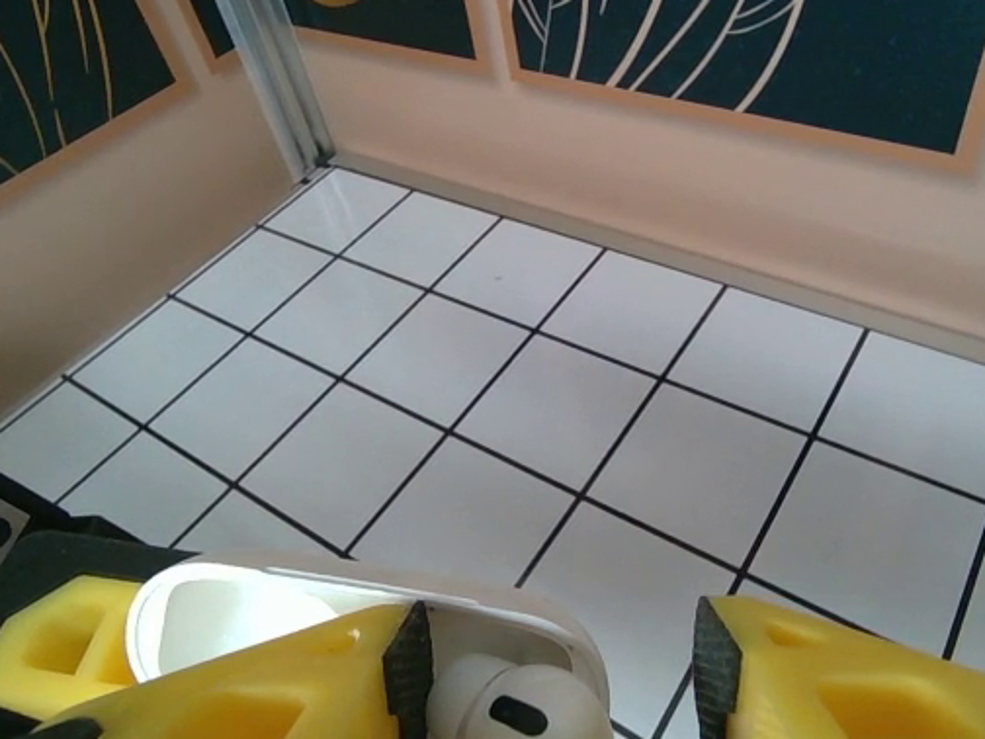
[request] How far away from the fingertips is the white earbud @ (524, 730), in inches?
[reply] 0.4
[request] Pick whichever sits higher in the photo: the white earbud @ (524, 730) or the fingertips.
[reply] the fingertips
